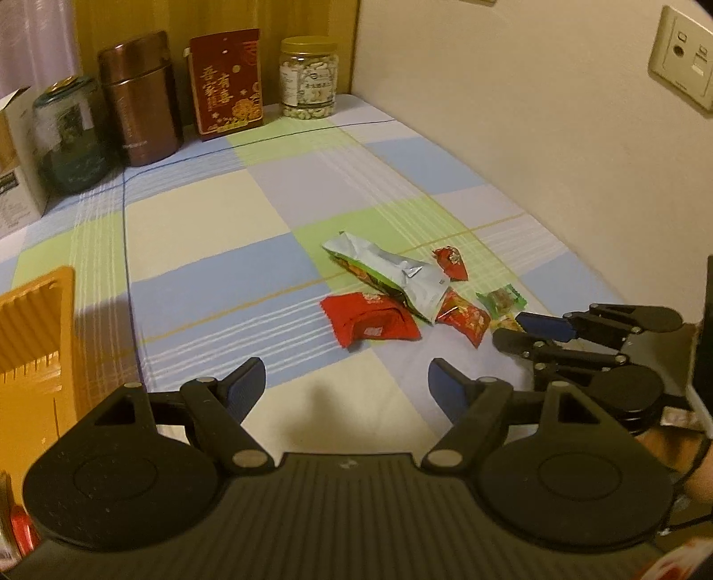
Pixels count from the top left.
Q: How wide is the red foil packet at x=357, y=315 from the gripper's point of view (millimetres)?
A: ~34 millimetres
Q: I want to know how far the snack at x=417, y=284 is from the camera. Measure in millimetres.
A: ~269 millimetres
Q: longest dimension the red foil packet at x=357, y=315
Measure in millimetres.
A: ~61 millimetres
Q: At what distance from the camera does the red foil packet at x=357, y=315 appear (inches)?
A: ~9.4 inches
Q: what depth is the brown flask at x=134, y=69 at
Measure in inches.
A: ~12.2 inches
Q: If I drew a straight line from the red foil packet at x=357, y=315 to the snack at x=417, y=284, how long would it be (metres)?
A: ~0.062 metres
